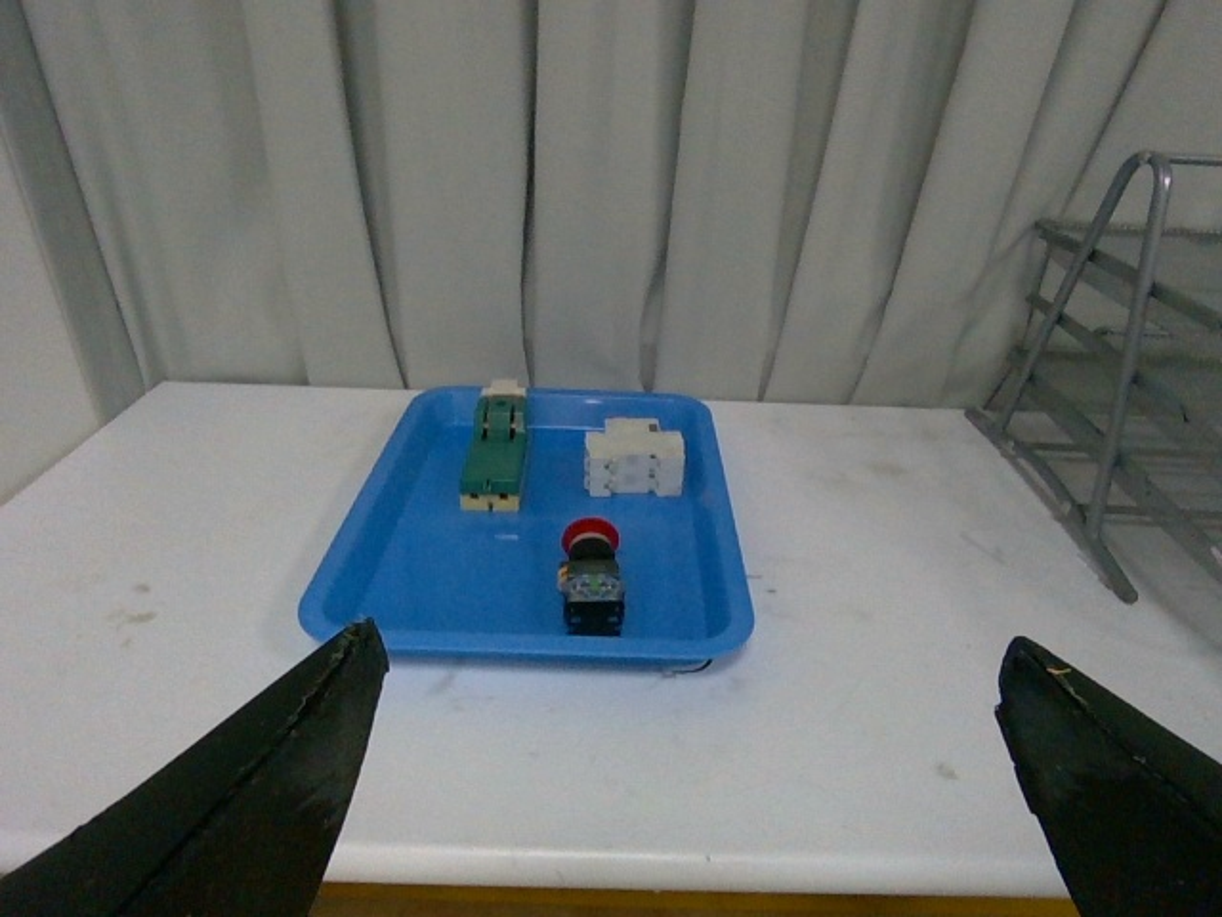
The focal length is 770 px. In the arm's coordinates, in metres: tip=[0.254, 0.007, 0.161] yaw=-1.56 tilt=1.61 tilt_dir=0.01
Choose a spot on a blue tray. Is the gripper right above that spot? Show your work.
Blue tray: pixel (411, 574)
Where the gripper would land: below the image
Error right in the image ≈ -0.131 m
Error up in the image ≈ 0.335 m
Image right, in the arm's axes = (cos(yaw), sin(yaw)) = (cos(-1.56), sin(-1.56)) = (0.011, -1.000)
Image up, in the arm's axes = (-sin(yaw), cos(yaw)) = (1.000, 0.011)
Move = error right * image right + error up * image up = -0.131 * (0.011, -1.000) + 0.335 * (1.000, 0.011) = (0.334, 0.135) m
New position = tip + move = (0.254, 0.007) + (0.334, 0.135) = (0.588, 0.142) m
Length of the move = sqrt(0.334^2 + 0.135^2) = 0.360 m
Lined up (within 0.02 m)? 0.360 >= 0.02, so no
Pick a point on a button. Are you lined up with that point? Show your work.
Button: pixel (590, 574)
Where the gripper would land: below the image
Error right in the image ≈ -0.012 m
Error up in the image ≈ 0.299 m
Image right, in the arm's axes = (cos(yaw), sin(yaw)) = (cos(-1.56), sin(-1.56)) = (0.011, -1.000)
Image up, in the arm's axes = (-sin(yaw), cos(yaw)) = (1.000, 0.011)
Move = error right * image right + error up * image up = -0.012 * (0.011, -1.000) + 0.299 * (1.000, 0.011) = (0.299, 0.015) m
New position = tip + move = (0.254, 0.007) + (0.299, 0.015) = (0.553, 0.022) m
Length of the move = sqrt(0.299^2 + 0.015^2) = 0.299 m
Lined up (within 0.02 m)? 0.299 >= 0.02, so no
